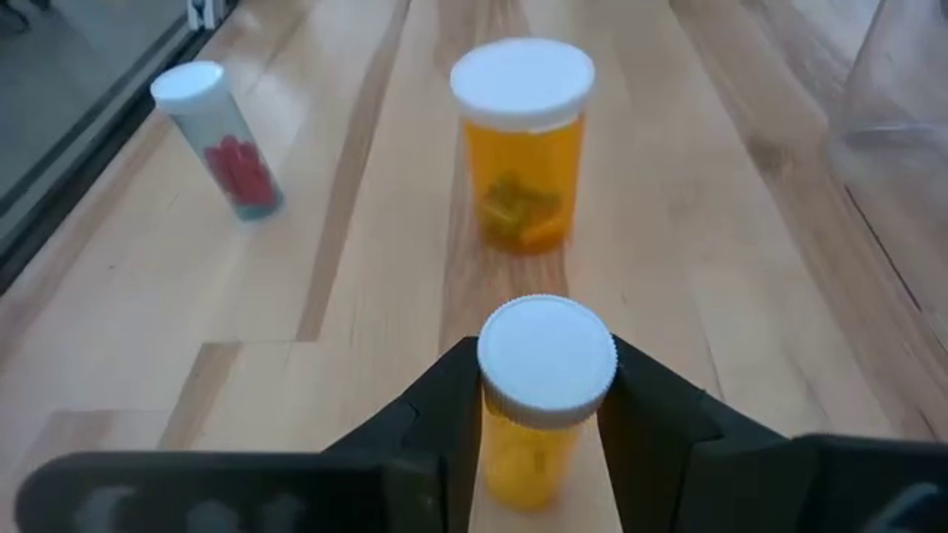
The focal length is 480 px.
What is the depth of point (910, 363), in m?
0.150
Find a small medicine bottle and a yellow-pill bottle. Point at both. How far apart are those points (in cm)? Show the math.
Small medicine bottle: pixel (193, 95), depth ≈ 16.7 cm
Yellow-pill bottle: pixel (548, 357), depth ≈ 8.6 cm
Offset in the image plane ≈ 13.6 cm
Depth offset = 16.7 - 8.6 = 8.1 cm
Total distance = √(offset in the image plane² + depth offset²) = √(13.6² + 8.1²) = 15.8 cm
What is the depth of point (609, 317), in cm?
16.9
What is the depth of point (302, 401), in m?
0.158
